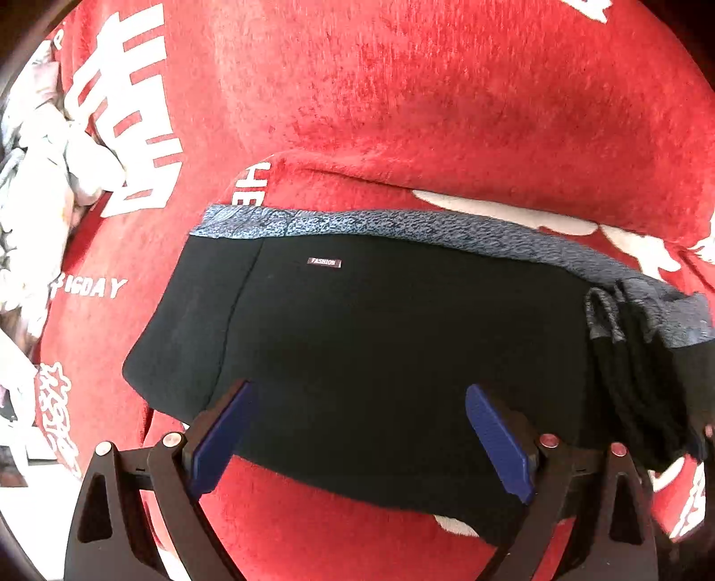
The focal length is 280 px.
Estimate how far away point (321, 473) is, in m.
0.140
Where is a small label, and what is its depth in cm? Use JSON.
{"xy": [325, 263], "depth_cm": 17.5}
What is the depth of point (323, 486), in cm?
13.7
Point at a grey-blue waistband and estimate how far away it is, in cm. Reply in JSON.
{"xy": [401, 226], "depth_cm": 17.1}
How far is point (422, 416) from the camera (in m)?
0.142
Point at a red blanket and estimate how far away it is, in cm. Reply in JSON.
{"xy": [446, 90], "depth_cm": 14.7}
